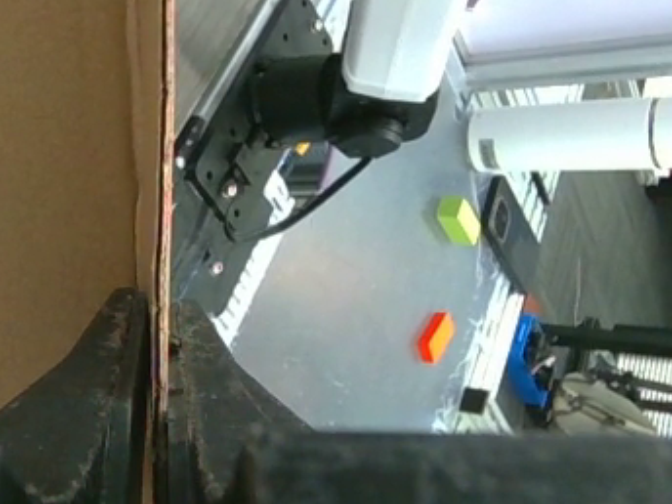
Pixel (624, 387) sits 3.91 metres from the camera.
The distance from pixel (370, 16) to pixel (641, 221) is 4.76 metres.
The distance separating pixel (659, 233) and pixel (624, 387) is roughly 1.62 metres.
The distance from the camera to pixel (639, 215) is 4.94 metres.
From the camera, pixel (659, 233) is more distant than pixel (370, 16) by 4.80 metres.
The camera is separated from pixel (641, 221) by 4.94 metres.
